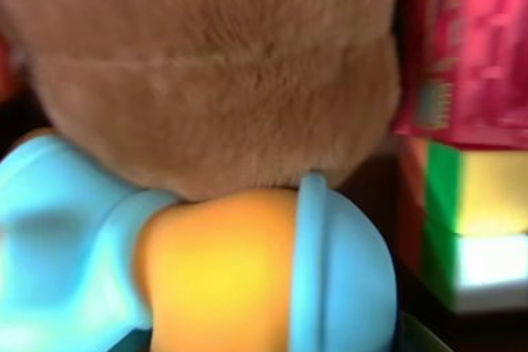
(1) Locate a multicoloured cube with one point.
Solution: 517,228
